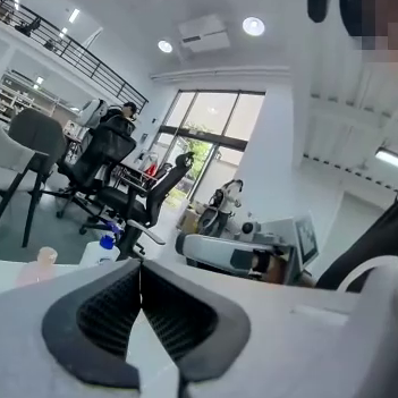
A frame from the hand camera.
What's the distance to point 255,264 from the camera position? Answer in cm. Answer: I'd say 20.1 cm.
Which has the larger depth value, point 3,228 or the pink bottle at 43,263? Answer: Probably point 3,228.
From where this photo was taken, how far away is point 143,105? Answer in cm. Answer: Roughly 624.1 cm from the viewpoint.
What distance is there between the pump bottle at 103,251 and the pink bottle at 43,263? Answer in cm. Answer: Roughly 12.1 cm in a straight line.
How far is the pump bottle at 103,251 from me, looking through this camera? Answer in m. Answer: 0.304 m or so.
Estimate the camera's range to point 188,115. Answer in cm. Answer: About 572.2 cm.
